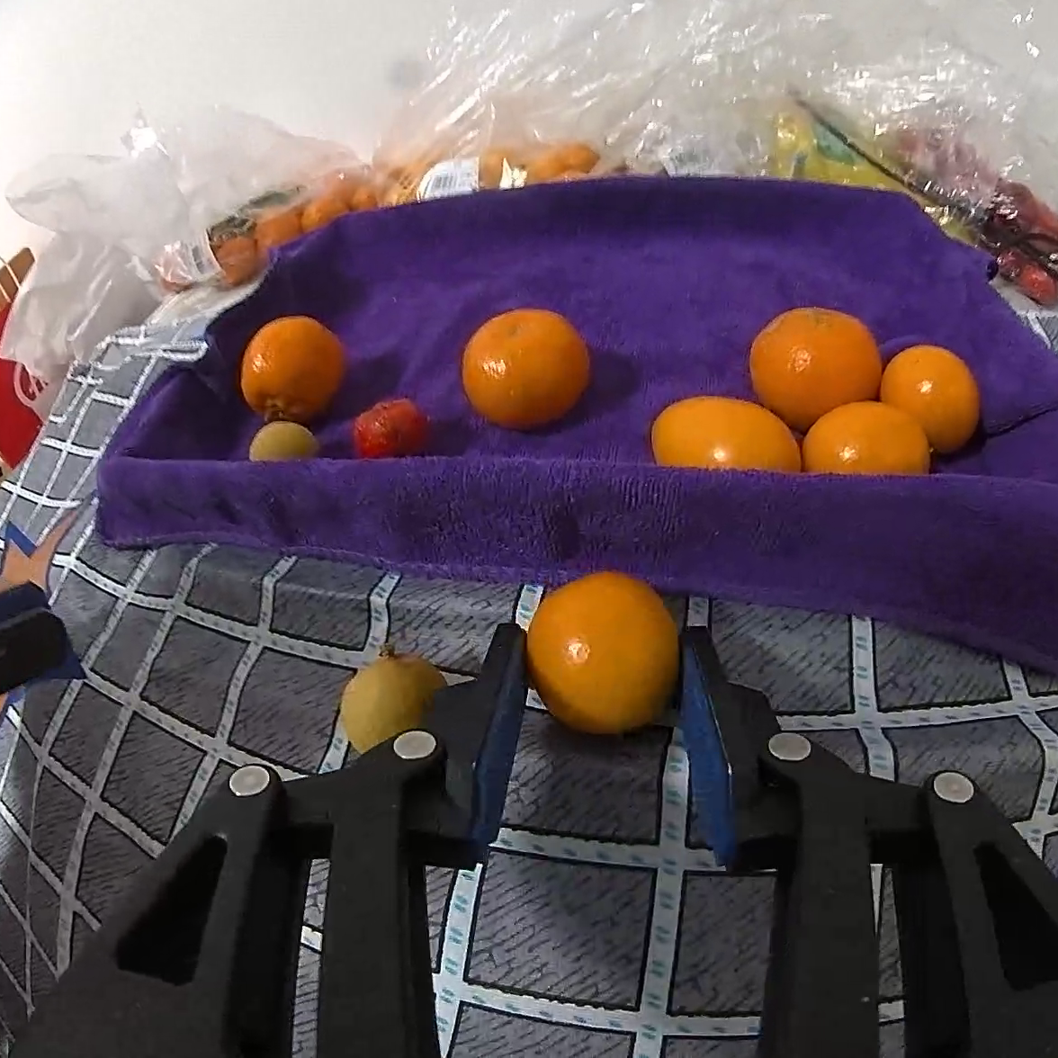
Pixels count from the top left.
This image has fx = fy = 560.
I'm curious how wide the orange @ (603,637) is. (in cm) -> about 3cm
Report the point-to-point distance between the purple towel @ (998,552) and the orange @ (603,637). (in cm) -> about 9cm
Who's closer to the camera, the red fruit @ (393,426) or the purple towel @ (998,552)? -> the purple towel
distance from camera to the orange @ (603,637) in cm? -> about 10cm
